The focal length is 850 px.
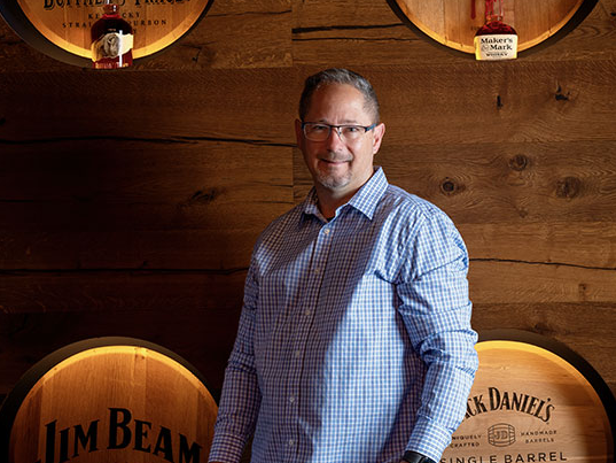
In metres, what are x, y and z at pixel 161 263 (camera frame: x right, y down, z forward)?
(-0.41, 0.09, 2.38)

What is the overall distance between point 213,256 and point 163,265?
14 cm

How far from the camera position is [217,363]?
2368 mm

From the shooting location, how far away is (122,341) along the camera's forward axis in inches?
94.4

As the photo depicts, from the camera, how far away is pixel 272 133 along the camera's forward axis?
236 centimetres

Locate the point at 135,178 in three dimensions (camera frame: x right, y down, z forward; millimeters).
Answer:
(-481, -148, 2379)

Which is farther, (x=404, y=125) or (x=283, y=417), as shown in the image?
(x=404, y=125)

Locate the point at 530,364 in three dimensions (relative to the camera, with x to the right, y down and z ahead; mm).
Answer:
(620, 370, 2362)

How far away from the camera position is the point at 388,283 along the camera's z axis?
5.86 feet

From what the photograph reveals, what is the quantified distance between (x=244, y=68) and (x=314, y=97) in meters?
0.57

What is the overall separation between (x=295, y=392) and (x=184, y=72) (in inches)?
40.2

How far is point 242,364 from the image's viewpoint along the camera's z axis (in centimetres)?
199

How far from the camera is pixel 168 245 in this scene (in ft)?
7.80

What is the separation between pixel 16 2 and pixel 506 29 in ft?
4.54

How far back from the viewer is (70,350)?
241 centimetres

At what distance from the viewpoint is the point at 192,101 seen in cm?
237

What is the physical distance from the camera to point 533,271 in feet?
7.63

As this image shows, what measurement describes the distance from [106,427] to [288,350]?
85cm

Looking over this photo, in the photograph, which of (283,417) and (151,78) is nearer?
(283,417)

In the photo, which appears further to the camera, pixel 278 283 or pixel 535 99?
pixel 535 99

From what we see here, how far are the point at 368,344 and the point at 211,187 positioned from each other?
816 millimetres
